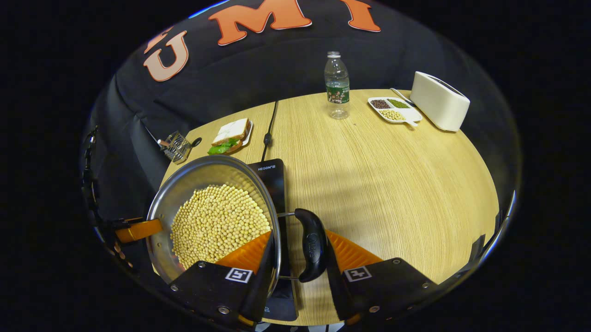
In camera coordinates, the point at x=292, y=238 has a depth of 20.6 cm.
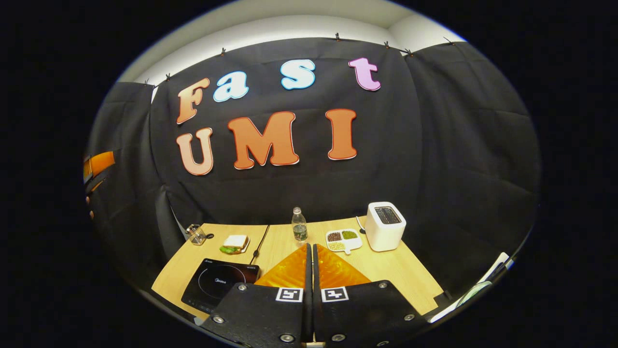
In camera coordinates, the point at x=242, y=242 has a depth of 60.0 cm.
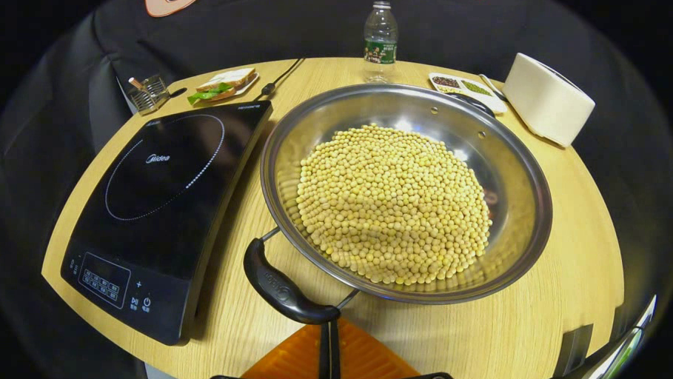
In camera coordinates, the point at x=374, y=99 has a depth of 26.7 cm.
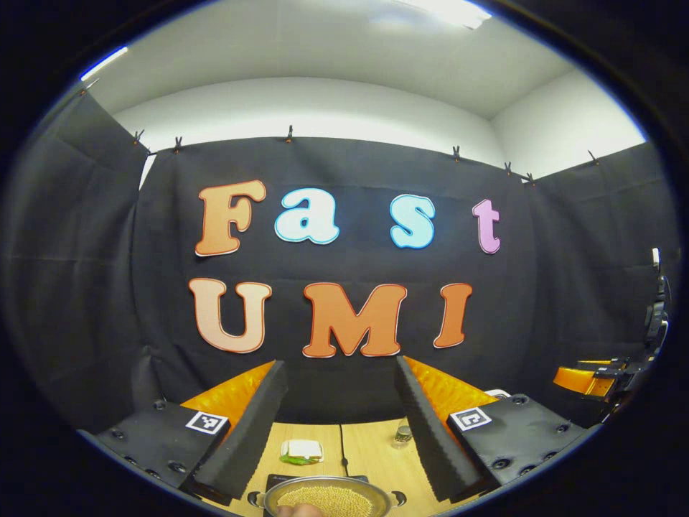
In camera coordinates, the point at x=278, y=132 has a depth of 83.5 cm.
